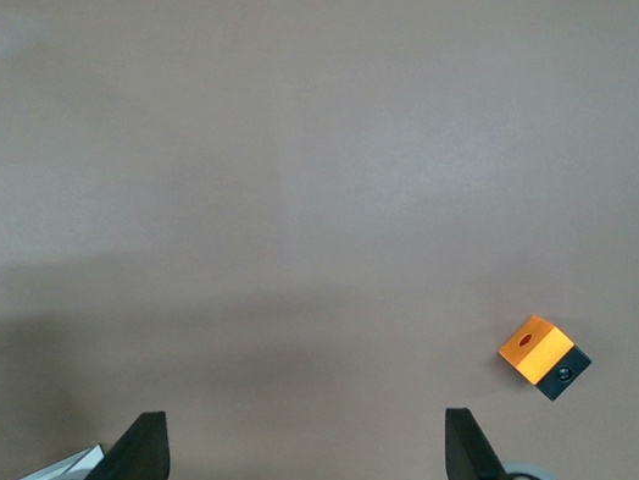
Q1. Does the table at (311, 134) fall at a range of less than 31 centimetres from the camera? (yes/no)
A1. No

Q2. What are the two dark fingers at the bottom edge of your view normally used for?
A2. They are normally used for gripping and holding objects.

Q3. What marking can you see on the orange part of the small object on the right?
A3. A dark round hole

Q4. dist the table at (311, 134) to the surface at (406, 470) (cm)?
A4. 48.8

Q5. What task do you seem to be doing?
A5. Possibly reaching for a small block

